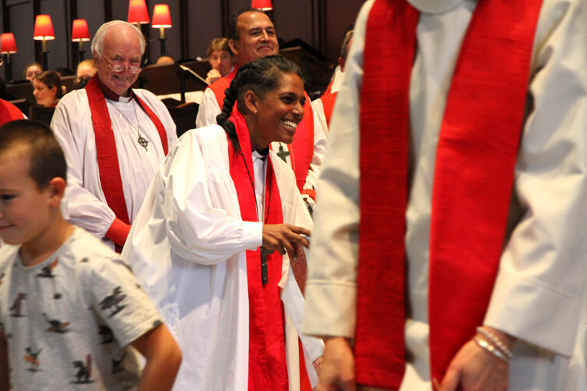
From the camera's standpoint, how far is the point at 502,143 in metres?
1.49

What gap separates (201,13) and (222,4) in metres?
0.53

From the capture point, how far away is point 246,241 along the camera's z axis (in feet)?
10.7

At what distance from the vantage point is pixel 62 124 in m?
4.42

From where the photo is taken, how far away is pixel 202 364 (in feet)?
11.0

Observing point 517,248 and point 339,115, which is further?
point 339,115

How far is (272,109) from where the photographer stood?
3725mm

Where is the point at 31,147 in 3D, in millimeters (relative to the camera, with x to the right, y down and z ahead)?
(-582, -108, 1734)

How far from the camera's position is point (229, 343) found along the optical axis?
134 inches

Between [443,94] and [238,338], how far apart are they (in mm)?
2024

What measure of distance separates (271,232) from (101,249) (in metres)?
1.56

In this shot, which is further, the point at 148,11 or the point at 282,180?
the point at 148,11

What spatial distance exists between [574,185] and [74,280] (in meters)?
1.03

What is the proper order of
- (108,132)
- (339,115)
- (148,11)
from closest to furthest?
1. (339,115)
2. (108,132)
3. (148,11)

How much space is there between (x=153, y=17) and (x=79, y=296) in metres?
10.9

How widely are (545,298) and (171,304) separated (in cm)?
223

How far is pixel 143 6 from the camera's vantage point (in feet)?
38.6

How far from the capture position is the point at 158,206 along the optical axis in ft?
11.5

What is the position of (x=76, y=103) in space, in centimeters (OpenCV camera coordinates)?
(-126, -54, 454)

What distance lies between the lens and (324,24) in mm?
11646

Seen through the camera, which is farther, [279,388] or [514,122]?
[279,388]

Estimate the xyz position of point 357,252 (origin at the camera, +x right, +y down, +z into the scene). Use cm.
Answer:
(14, 12, 170)

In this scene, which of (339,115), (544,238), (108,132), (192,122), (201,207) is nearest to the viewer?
(544,238)
